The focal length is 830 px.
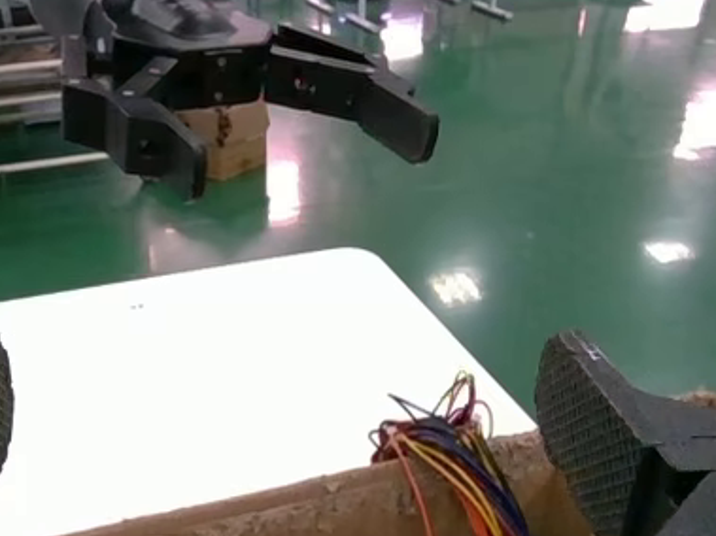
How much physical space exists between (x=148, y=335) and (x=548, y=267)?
1.788 m

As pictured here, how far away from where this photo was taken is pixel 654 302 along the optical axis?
245.0 cm

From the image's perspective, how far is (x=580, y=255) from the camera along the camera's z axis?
2676mm

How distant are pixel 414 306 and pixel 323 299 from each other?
12.0 centimetres

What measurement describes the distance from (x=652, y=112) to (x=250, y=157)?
1.759m

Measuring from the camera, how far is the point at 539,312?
7.853ft

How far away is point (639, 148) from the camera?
3.459 m

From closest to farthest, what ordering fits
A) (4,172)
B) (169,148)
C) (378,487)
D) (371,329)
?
(169,148) → (378,487) → (371,329) → (4,172)

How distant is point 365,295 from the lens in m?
1.137

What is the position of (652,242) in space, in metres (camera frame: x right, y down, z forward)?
(0.899, -0.075, 2.767)

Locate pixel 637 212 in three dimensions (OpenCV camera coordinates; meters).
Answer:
(0.908, -0.180, 2.945)

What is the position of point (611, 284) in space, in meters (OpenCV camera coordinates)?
(0.711, 0.051, 2.527)

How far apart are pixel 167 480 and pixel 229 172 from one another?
2519mm

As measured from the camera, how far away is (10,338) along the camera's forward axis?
100.1cm

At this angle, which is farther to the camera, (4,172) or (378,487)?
(4,172)

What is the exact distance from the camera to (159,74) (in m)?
0.314

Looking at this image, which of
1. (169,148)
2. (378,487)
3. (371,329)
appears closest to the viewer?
(169,148)

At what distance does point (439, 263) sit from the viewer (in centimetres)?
262.6

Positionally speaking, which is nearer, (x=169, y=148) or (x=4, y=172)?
(x=169, y=148)

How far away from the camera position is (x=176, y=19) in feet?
1.131

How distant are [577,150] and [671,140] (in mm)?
385

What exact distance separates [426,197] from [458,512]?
2632 mm

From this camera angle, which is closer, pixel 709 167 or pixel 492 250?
pixel 492 250
